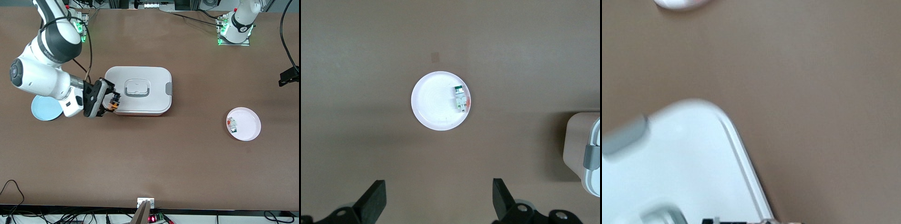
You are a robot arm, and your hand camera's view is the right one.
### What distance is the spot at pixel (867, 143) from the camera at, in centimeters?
45.8cm

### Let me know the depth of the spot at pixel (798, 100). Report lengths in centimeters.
52.1cm

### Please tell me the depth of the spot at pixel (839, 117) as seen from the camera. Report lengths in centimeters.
48.7cm

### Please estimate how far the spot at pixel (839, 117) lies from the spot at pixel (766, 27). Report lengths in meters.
0.212m

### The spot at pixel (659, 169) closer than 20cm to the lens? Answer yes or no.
No

